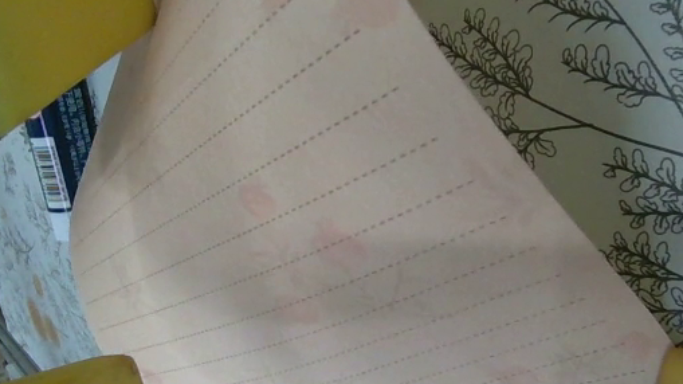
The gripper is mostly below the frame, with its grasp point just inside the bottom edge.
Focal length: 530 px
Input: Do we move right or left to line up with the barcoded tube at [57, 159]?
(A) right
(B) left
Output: (B)
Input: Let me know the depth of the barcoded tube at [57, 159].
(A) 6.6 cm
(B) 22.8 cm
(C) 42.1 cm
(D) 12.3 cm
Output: (B)
